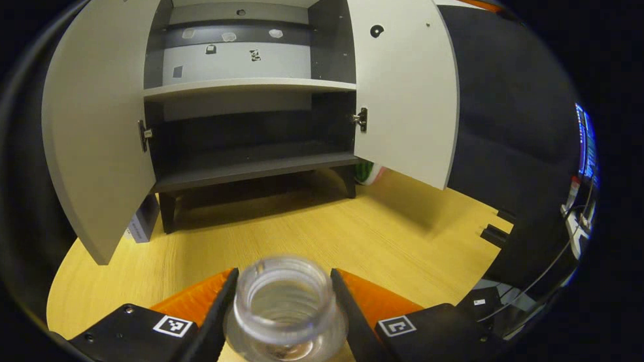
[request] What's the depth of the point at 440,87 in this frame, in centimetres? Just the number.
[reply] 26.6
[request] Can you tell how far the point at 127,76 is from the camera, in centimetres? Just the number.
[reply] 14.8
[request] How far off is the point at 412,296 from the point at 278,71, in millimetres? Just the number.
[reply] 727
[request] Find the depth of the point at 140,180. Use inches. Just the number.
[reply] 8.5
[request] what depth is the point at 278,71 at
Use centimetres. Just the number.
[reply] 57.4
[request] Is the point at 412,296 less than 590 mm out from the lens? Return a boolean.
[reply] True
